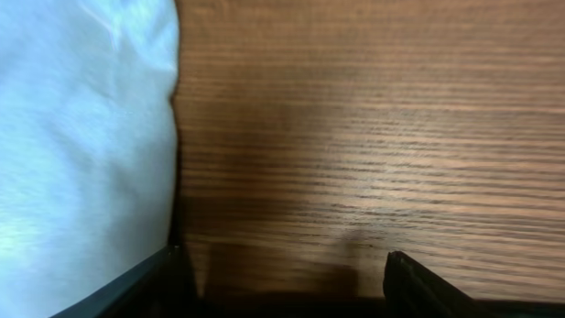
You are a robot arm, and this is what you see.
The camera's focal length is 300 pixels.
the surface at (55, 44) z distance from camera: 11.1 centimetres.
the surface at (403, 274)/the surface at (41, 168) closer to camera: The surface at (403, 274).
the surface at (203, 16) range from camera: 13.4 centimetres.
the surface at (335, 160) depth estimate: 12.5 centimetres.
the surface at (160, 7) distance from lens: 12.4 centimetres.
